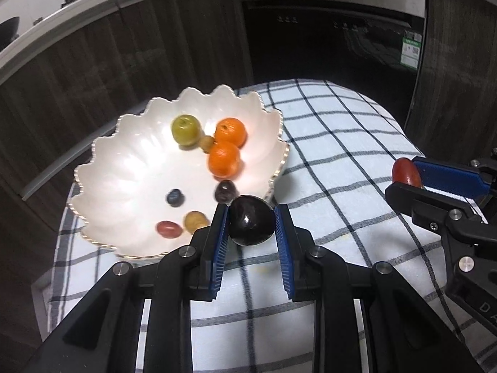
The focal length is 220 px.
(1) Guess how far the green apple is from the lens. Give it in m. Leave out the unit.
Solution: 0.313
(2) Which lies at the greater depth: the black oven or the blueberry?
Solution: black oven
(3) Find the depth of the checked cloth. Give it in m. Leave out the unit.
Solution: 0.304
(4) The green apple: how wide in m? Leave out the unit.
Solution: 0.045
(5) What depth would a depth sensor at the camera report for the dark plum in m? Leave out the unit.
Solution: 0.110
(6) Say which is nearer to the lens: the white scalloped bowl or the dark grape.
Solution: dark grape
